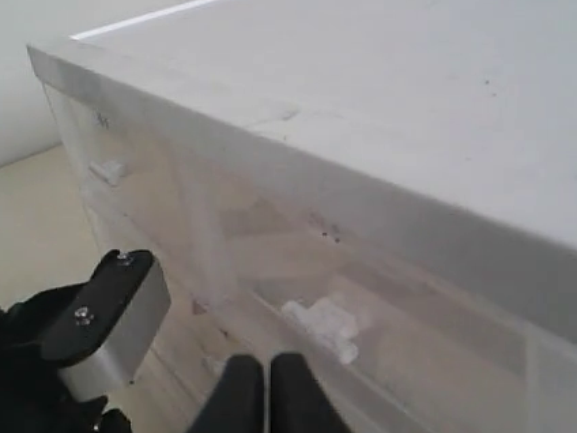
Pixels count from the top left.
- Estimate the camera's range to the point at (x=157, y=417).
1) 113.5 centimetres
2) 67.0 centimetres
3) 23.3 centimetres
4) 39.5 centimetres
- 4) 39.5 centimetres
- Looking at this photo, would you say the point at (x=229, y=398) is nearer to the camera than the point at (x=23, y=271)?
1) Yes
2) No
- 1) Yes
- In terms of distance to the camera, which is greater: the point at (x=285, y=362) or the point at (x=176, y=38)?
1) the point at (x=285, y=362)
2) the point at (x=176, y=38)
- 2) the point at (x=176, y=38)
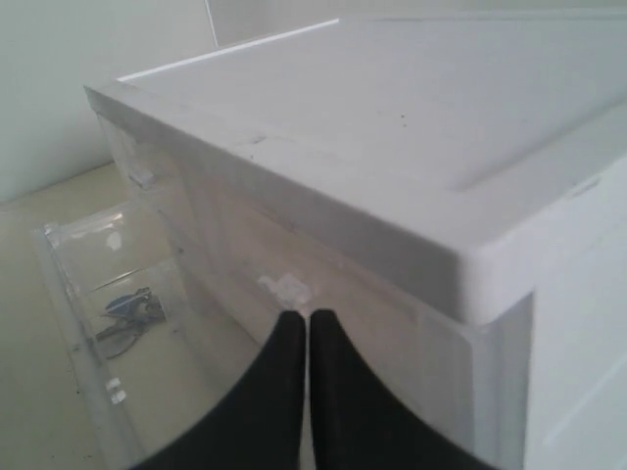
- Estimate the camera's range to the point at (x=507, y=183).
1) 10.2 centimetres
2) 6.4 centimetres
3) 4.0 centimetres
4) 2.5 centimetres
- 1) 10.2 centimetres
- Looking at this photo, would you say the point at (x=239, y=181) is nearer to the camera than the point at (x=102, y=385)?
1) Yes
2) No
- 1) Yes
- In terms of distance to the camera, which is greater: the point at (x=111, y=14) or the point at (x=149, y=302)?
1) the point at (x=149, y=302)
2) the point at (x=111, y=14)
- 2) the point at (x=111, y=14)
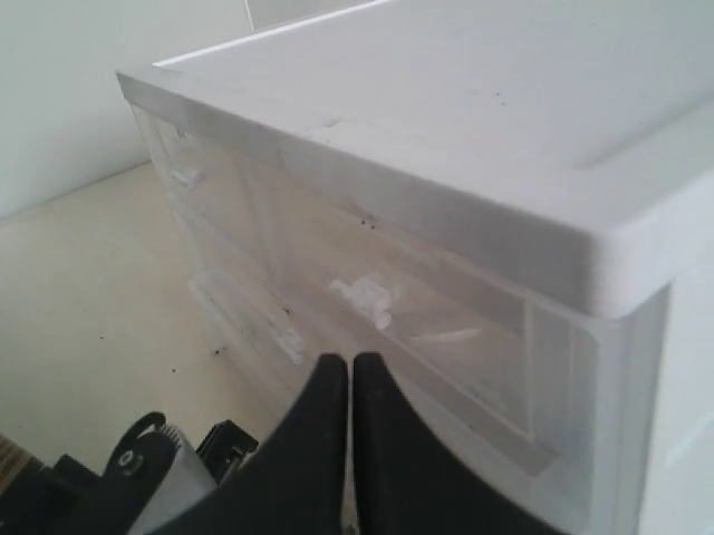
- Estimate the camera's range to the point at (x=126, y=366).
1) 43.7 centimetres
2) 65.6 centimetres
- 1) 43.7 centimetres
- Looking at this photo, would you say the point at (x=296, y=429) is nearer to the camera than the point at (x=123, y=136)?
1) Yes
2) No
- 1) Yes
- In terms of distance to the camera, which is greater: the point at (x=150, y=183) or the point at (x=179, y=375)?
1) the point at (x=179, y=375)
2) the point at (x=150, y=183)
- 2) the point at (x=150, y=183)
